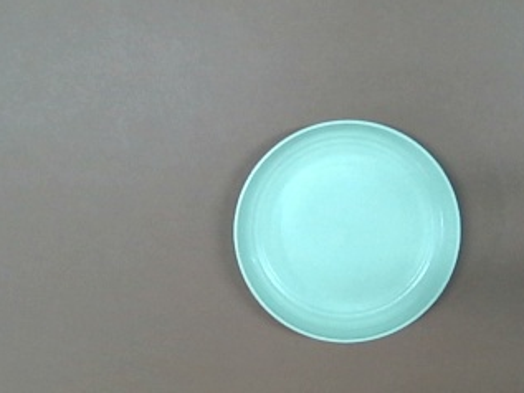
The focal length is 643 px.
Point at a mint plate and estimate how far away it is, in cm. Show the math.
Position in the image: (346, 233)
Edge pixels: (234, 231), (461, 231)
Apparent size = 461 - 234 = 227 px
Actual size: about 20.2 cm
Distance = focal length * actual size / apparent size = 643 * 20.2 / 227 = 57.2 cm
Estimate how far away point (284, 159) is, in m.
0.57
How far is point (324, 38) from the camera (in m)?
0.56
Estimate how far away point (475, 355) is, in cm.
60.8
